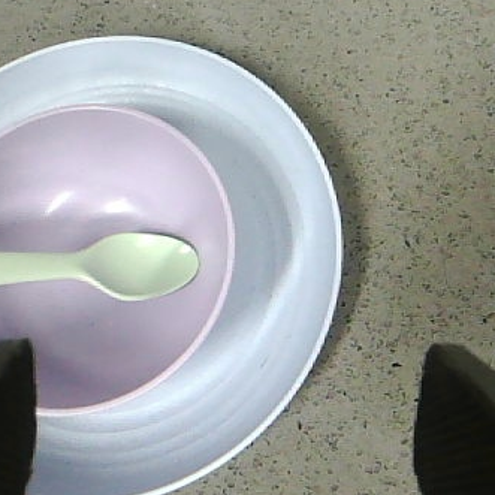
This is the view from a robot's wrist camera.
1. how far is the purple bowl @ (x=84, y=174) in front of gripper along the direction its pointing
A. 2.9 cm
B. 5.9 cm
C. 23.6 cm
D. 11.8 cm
C
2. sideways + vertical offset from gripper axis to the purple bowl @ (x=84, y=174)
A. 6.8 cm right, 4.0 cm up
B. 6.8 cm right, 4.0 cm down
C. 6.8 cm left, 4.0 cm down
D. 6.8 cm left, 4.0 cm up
C
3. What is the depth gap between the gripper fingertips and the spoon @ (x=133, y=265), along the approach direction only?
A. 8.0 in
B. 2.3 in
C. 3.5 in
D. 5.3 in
A
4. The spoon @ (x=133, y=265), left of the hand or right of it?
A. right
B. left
B
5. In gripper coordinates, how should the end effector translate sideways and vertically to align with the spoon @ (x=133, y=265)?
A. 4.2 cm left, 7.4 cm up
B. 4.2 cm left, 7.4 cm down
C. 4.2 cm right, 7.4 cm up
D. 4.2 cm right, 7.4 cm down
B
